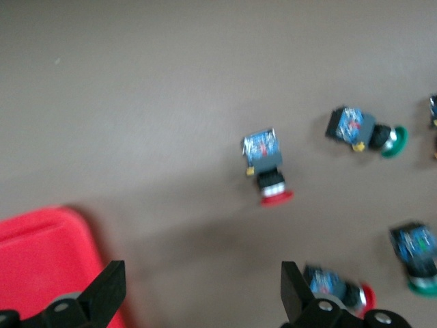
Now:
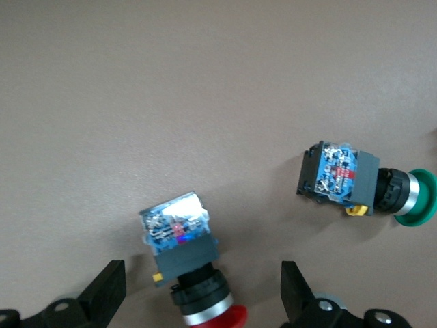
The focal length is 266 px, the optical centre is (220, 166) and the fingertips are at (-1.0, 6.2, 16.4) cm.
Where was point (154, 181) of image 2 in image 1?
[248, 120]
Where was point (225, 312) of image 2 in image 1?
[282, 192]
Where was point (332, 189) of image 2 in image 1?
[346, 134]
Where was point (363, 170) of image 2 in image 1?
[366, 124]
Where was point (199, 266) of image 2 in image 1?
[271, 168]
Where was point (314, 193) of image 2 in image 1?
[335, 136]
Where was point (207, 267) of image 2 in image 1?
[275, 169]
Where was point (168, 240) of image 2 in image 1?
[258, 153]
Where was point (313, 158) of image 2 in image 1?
[337, 115]
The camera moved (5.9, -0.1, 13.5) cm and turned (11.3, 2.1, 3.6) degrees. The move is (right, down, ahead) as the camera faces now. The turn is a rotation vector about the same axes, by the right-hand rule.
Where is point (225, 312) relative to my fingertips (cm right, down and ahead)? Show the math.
In image 1: (282, 192)
Lens distortion: small
Corrected for the turn = (282, 192) rotated by (-11.3, -2.1, -3.6) degrees = (277, 242)
Parallax in y = 242 - 312 = -70 px
Pixels from centre = 242 - 166 = 76 px
Depth = (focal length * move down - pixels from centre * move ahead) / parallax = (266 * (-0.1) - 76 * 13.5) / (-70) = (-26.6 - 1026) / (-70) = -1052.6 / (-70) = 15.0 cm
Right of the camera = (x - centre x) * depth / focal length = (225 - 220) * 15.0 / 266 = 0.3 cm
Down from the camera = (y - centre y) * depth / focal length = (312 - 166) * 15.0 / 266 = 8.2 cm
Offset = (right, down, depth) - fingertips = (0.3, 8.2, 15.0) - (-1.0, 6.2, 16.4) = (1.3, 2.0, -1.4) cm
Would the fingertips close on that exact spot? no
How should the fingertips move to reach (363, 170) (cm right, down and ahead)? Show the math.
In image 1: (366, 124)
Lens distortion: small, but there's too little parallax to triangulate reliably
Depth by eye: about 16.2 cm
Right of the camera = (x - centre x) * depth / focal length = (363 - 220) * 16.2 / 266 = 8.7 cm
Down from the camera = (y - centre y) * depth / focal length = (170 - 166) * 16.2 / 266 = 0.2 cm
Offset = (right, down, depth) - fingertips = (8.7, 0.2, 16.2) - (-1.0, 6.2, 16.4) = (9.7, -6.0, -0.2) cm
Would the fingertips close on that exact spot? no
